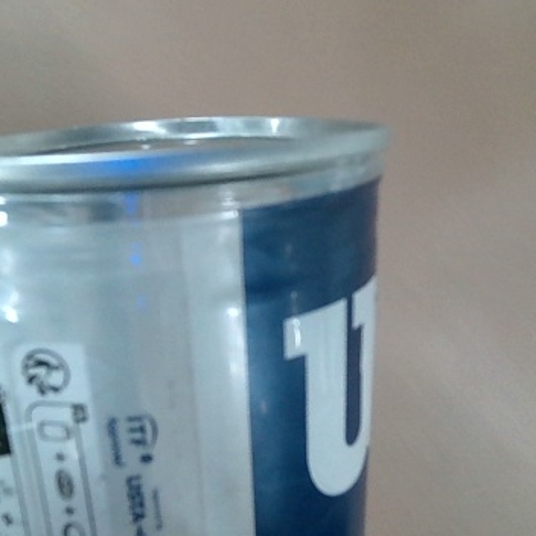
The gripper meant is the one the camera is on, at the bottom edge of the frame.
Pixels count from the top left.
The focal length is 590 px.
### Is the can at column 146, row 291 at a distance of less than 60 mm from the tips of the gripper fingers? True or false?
False.

